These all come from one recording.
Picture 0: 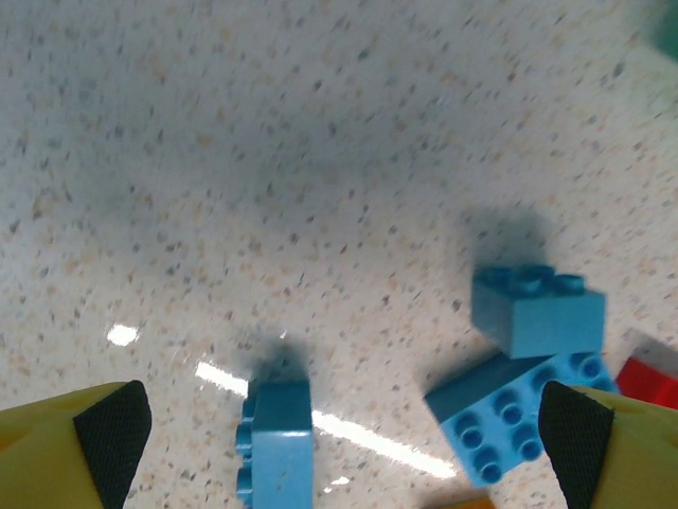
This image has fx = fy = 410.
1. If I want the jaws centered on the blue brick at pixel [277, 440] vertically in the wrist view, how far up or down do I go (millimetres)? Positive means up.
-35
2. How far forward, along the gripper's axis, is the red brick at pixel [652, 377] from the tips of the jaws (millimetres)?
54
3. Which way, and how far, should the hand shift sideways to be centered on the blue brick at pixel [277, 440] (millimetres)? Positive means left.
+21
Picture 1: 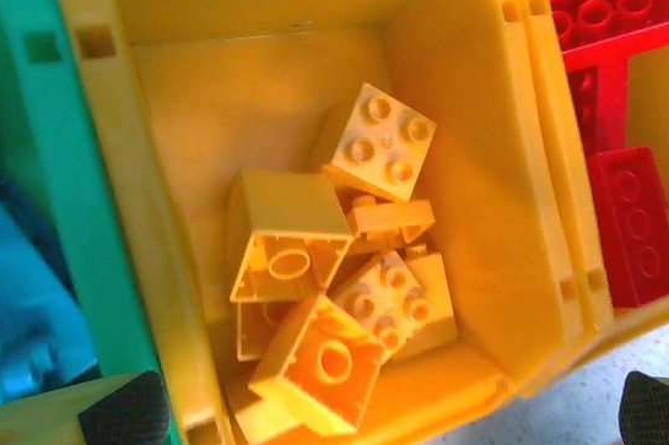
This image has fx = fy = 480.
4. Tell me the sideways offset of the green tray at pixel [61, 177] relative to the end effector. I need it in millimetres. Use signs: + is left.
+68
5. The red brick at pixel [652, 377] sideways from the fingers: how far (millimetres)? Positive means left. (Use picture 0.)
-119
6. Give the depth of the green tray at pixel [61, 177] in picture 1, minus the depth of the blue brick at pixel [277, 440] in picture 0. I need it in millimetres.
-29
